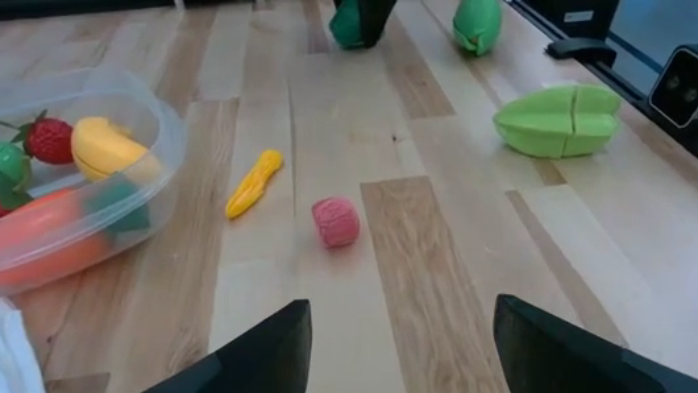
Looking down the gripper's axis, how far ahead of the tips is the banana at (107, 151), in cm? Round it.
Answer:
17 cm.
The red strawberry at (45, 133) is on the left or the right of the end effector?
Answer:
Left.
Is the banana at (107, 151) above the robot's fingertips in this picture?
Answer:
Yes.
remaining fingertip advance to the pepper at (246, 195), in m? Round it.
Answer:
0.17 m.
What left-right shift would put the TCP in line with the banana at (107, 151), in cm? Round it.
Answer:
Left: 17 cm.
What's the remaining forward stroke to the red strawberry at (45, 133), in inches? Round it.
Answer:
8 in.
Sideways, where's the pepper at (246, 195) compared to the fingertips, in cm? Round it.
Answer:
Left: 8 cm.
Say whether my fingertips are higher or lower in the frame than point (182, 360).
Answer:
Higher.
